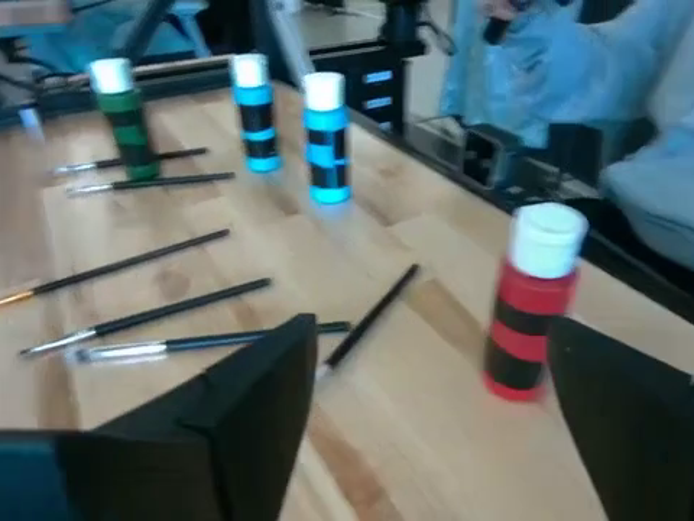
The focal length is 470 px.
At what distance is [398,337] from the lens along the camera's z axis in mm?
270

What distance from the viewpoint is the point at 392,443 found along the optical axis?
21.5cm

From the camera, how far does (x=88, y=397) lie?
0.249m

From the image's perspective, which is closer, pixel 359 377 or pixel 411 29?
pixel 359 377

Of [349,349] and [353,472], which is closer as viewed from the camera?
[353,472]

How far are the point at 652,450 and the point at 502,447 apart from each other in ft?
0.516

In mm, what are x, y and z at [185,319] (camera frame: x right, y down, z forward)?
(-96, 35, 293)

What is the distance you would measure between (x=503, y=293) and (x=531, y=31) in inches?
22.74

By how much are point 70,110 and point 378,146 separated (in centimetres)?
38.8

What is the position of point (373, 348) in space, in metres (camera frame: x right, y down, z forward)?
(0.016, 0.049, 0.264)

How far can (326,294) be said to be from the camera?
30.3cm

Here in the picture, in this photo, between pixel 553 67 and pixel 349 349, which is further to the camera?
pixel 553 67

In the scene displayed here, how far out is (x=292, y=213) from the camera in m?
0.389

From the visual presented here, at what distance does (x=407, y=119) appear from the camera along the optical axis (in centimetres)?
83.2

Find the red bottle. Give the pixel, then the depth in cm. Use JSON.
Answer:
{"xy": [531, 301], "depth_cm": 19.0}

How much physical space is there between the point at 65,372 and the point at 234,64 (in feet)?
0.888

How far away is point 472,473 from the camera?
0.200 metres

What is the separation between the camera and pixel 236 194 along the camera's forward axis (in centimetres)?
41.9
